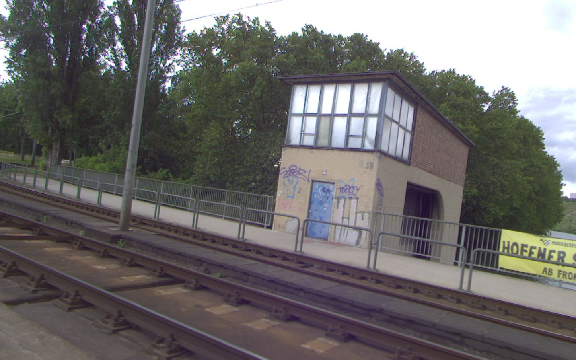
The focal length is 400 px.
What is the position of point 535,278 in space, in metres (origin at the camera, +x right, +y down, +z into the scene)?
(6.28, 2.38, 9.35)

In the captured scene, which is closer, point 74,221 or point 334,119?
point 74,221

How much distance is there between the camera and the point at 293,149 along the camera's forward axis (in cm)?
1463

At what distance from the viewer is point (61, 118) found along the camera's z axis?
39810 millimetres

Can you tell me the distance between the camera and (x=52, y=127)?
129ft

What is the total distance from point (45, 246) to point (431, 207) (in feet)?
56.2

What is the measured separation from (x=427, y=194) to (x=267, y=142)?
2224 centimetres

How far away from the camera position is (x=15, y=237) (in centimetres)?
678

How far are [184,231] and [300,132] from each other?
18.8ft

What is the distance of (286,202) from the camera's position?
47.9ft

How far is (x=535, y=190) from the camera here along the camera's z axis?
60.3 m

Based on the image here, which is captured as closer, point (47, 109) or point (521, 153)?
point (47, 109)

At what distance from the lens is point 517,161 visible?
2230 inches

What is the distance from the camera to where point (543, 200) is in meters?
70.5

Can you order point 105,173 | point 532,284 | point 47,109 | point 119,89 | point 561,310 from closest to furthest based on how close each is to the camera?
1. point 561,310
2. point 532,284
3. point 105,173
4. point 119,89
5. point 47,109

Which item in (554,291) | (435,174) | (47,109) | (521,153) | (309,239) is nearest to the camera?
(554,291)

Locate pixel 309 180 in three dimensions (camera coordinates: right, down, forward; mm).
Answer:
(794, -1, 14059)

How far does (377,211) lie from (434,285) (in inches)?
182

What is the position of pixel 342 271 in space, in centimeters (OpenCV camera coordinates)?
(108, 175, 771)

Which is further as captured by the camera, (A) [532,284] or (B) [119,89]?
(B) [119,89]

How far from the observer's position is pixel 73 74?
41.7 meters

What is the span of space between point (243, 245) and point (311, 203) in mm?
4880

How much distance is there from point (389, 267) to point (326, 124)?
603cm
